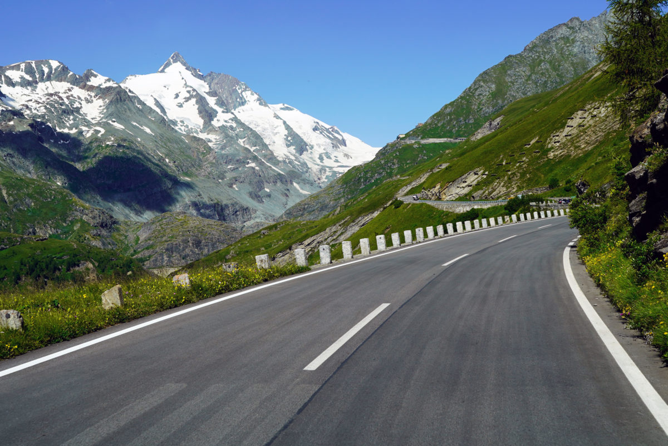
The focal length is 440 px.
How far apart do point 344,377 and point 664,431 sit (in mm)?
2844

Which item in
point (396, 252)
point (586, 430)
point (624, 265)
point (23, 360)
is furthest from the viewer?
point (396, 252)

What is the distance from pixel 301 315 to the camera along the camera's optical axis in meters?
7.88

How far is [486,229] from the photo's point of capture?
36.9 meters

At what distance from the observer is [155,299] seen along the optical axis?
918 centimetres

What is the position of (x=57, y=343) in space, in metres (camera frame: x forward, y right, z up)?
(6.89, -4.28, -1.87)

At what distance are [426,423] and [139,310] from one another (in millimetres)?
6648

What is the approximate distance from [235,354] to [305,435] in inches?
92.4

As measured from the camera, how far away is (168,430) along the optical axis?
12.3 ft

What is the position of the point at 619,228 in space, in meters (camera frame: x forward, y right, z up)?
(13.46, 8.64, -0.16)

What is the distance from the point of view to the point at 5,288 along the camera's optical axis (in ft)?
36.5

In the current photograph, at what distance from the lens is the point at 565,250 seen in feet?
58.0

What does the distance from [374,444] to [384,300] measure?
5.56m

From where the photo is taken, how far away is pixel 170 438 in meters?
3.63

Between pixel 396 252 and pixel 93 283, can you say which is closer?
pixel 93 283

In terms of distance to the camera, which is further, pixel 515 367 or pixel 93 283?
pixel 93 283

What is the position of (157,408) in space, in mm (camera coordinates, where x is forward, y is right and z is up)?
(4168, -1651, -1735)

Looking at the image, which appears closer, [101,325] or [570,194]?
[101,325]

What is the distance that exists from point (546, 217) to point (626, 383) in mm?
55177

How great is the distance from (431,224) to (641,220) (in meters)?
66.0

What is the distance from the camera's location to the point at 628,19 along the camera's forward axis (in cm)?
2631

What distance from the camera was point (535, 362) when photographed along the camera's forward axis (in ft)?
17.4

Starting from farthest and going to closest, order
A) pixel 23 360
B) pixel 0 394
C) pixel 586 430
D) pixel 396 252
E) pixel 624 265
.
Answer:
pixel 396 252 → pixel 624 265 → pixel 23 360 → pixel 0 394 → pixel 586 430
